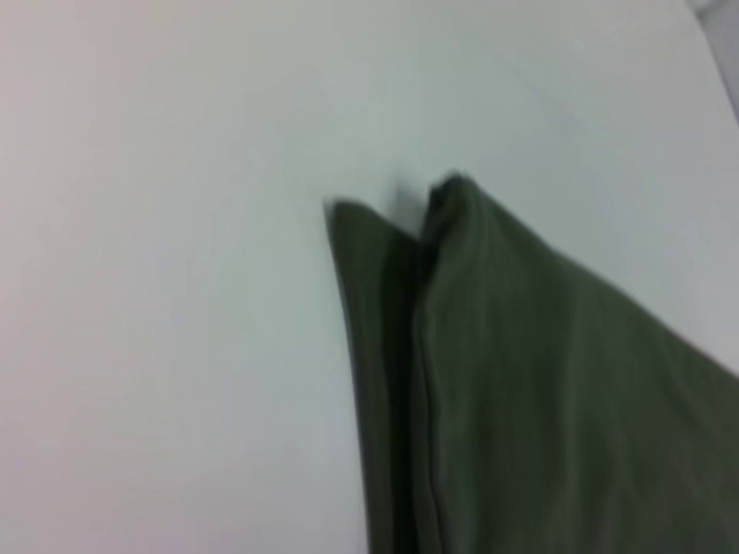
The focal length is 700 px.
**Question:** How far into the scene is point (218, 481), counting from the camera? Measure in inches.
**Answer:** Point (218, 481) sits about 7.9 inches away.

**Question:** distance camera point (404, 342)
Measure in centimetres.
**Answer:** 28.1 centimetres from the camera.

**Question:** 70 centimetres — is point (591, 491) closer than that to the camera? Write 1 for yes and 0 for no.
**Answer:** 1

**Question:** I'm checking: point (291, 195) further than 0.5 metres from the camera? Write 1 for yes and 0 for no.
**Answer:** 0

